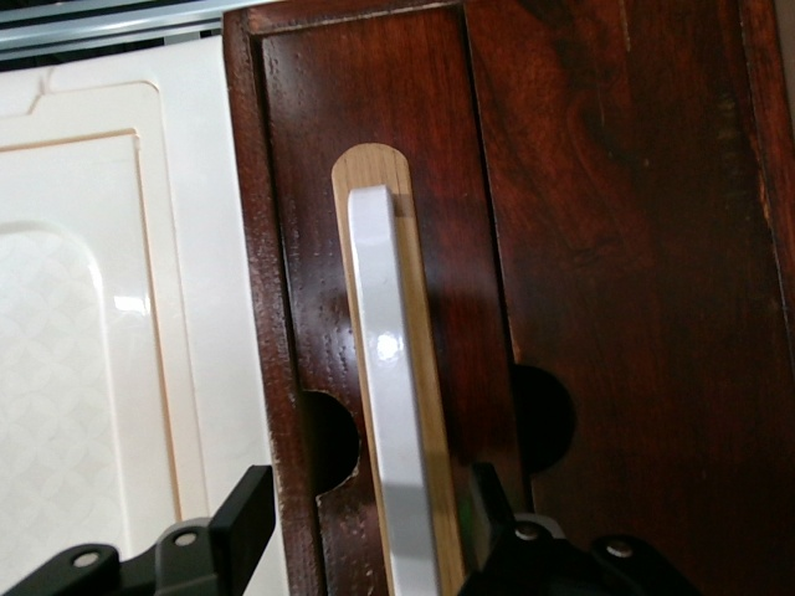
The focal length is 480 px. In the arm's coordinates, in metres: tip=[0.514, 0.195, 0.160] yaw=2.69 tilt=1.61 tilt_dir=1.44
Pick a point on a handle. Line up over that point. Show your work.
Handle: at (395, 411)
Where the gripper would land: (373, 458)
Gap right in the image ≈ -0.021 m (as if seen from straight overhead; perspective puts the point's pixel right of the landing spot)
Gap up in the image ≈ 0.003 m
Image right, in the arm's axes = (cos(yaw), sin(yaw)) = (cos(2.69), sin(2.69)) = (-0.900, 0.436)
Image up, in the arm's axes = (-sin(yaw), cos(yaw)) = (-0.436, -0.900)
Move = gap right × image right + gap up × image up = -0.021 × (-0.900, 0.436) + 0.003 × (-0.436, -0.900) = (0.018, -0.012) m
Target = tip + move = (0.514, 0.195) + (0.018, -0.012) = (0.532, 0.183) m
Distance to move = √(0.018² + (-0.012)²) = 0.022 m
Lined up already (within 0.02 m)? 0.022 ≥ 0.02, so no
